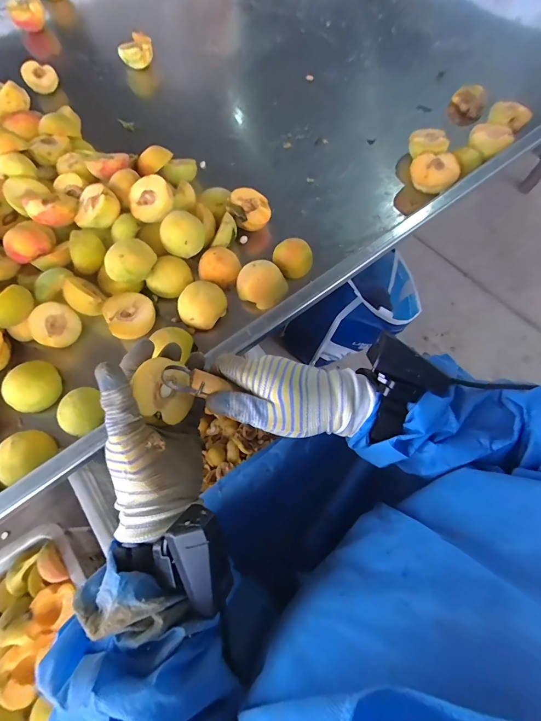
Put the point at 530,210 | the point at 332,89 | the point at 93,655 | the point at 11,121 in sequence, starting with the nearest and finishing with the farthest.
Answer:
1. the point at 93,655
2. the point at 11,121
3. the point at 332,89
4. the point at 530,210

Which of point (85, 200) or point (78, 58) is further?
point (78, 58)

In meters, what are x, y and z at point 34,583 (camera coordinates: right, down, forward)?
(-0.316, 0.299, 0.457)

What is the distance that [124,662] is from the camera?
8.96 inches

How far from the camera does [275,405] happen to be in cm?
29.7

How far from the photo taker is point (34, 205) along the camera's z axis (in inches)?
17.57

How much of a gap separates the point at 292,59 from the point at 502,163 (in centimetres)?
44.8

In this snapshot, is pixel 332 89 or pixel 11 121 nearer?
pixel 11 121

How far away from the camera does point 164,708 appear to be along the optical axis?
20.6 cm

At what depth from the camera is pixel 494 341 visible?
84.6cm

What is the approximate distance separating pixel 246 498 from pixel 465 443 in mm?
217

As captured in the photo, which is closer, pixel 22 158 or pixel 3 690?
pixel 3 690

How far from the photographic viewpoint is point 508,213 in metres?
0.931

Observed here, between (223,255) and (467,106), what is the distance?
50.5 centimetres

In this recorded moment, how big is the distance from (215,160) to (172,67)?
0.925 metres

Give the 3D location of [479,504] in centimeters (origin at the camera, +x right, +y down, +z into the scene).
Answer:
(15.0, 10.4, 24.5)

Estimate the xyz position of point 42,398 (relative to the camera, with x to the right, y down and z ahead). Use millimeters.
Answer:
(-271, 45, 406)

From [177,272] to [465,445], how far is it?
1.293ft

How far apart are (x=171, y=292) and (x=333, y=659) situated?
1.382 feet

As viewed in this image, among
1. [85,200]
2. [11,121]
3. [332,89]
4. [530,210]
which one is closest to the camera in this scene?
[85,200]

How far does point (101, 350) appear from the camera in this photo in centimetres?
50.9

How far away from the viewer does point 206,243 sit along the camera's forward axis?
0.487 metres

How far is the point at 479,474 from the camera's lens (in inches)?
10.63
